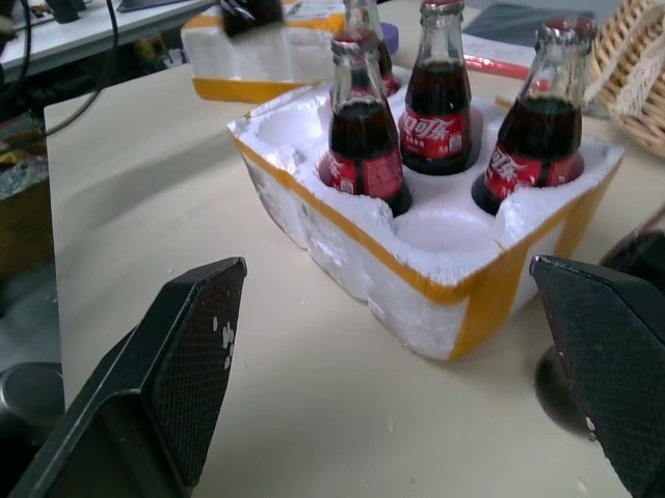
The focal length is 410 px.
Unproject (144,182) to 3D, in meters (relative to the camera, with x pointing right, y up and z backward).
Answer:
(-0.221, 0.081, -0.490)

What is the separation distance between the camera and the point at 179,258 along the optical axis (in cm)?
39.1

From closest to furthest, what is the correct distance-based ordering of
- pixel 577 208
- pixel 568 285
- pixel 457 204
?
pixel 568 285, pixel 577 208, pixel 457 204

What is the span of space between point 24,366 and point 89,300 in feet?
0.51

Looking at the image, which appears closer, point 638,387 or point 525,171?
point 638,387

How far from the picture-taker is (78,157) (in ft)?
1.81

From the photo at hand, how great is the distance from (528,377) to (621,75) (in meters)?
0.30

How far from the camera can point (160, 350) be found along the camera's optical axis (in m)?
0.06

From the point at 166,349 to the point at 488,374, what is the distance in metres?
0.26

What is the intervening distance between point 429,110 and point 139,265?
29.5 centimetres

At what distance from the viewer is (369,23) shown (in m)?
0.34

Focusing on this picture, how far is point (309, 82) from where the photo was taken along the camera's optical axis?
1.736 ft

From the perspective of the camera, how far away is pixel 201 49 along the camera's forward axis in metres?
0.56

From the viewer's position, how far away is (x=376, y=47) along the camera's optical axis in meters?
0.24

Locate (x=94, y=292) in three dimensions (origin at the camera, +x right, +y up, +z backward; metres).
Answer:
(-0.217, -0.040, -0.374)

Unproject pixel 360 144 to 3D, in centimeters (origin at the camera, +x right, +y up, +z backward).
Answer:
(2.0, 6.7, -26.2)

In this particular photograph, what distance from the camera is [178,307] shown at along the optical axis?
6.9 centimetres

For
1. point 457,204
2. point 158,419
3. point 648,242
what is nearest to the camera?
point 158,419

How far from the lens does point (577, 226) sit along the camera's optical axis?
0.872ft

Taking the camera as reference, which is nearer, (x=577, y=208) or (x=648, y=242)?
(x=648, y=242)

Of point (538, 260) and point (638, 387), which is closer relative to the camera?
point (638, 387)

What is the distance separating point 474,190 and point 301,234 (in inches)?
5.46

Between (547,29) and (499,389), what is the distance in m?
0.21
